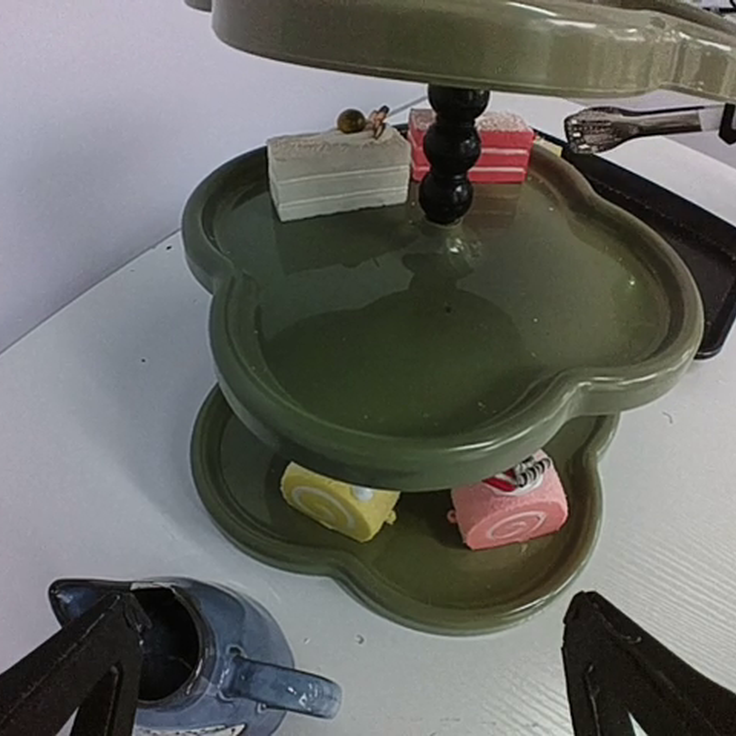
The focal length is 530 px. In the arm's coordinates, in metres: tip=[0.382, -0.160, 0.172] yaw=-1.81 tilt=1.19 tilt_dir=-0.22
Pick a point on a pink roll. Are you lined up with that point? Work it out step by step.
Pink roll: pixel (511, 508)
Going straight down, the gripper lands at: (371, 707)
Error right in the image ≈ 0.069 m
Error up in the image ≈ 0.087 m
Image right, in the arm's axes = (cos(yaw), sin(yaw)) = (cos(-1.81), sin(-1.81)) = (-0.237, -0.972)
Image up, in the arm's axes = (-sin(yaw), cos(yaw)) = (0.972, -0.237)
Move = error right * image right + error up * image up = 0.069 * (-0.237, -0.972) + 0.087 * (0.972, -0.237) = (0.068, -0.088) m
New position = tip + move = (0.382, -0.160) + (0.068, -0.088) = (0.450, -0.248) m
Distance to move = sqrt(0.068^2 + (-0.088)^2) = 0.111 m
Lined up (within 0.02 m)? 0.111 >= 0.02, so no
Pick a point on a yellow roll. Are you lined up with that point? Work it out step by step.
Yellow roll: pixel (338, 502)
Going straight down, the gripper lands at: (371, 707)
Error right in the image ≈ -0.014 m
Error up in the image ≈ 0.096 m
Image right, in the arm's axes = (cos(yaw), sin(yaw)) = (cos(-1.81), sin(-1.81)) = (-0.237, -0.972)
Image up, in the arm's axes = (-sin(yaw), cos(yaw)) = (0.972, -0.237)
Move = error right * image right + error up * image up = -0.014 * (-0.237, -0.972) + 0.096 * (0.972, -0.237) = (0.097, -0.009) m
New position = tip + move = (0.382, -0.160) + (0.097, -0.009) = (0.479, -0.169) m
Distance to move = sqrt(0.097^2 + (-0.009)^2) = 0.097 m
Lined up (within 0.02 m)? 0.097 >= 0.02, so no
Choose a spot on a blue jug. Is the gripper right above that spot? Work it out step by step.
Blue jug: pixel (197, 667)
Going straight down, the gripper lands at: (371, 707)
Error right in the image ≈ -0.061 m
Error up in the image ≈ 0.004 m
Image right, in the arm's axes = (cos(yaw), sin(yaw)) = (cos(-1.81), sin(-1.81)) = (-0.237, -0.972)
Image up, in the arm's axes = (-sin(yaw), cos(yaw)) = (0.972, -0.237)
Move = error right * image right + error up * image up = -0.061 * (-0.237, -0.972) + 0.004 * (0.972, -0.237) = (0.018, 0.058) m
New position = tip + move = (0.382, -0.160) + (0.018, 0.058) = (0.400, -0.102) m
Distance to move = sqrt(0.018^2 + 0.058^2) = 0.061 m
Lined up (within 0.02 m)? 0.061 >= 0.02, so no
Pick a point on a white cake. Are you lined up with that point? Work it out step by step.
White cake: pixel (338, 167)
Going straight down, the gripper lands at: (371, 707)
Error right in the image ≈ -0.009 m
Error up in the image ≈ 0.208 m
Image right, in the arm's axes = (cos(yaw), sin(yaw)) = (cos(-1.81), sin(-1.81)) = (-0.237, -0.972)
Image up, in the arm's axes = (-sin(yaw), cos(yaw)) = (0.972, -0.237)
Move = error right * image right + error up * image up = -0.009 * (-0.237, -0.972) + 0.208 * (0.972, -0.237) = (0.204, -0.041) m
New position = tip + move = (0.382, -0.160) + (0.204, -0.041) = (0.586, -0.201) m
Distance to move = sqrt(0.204^2 + (-0.041)^2) = 0.208 m
Lined up (within 0.02 m)? 0.208 >= 0.02, so no
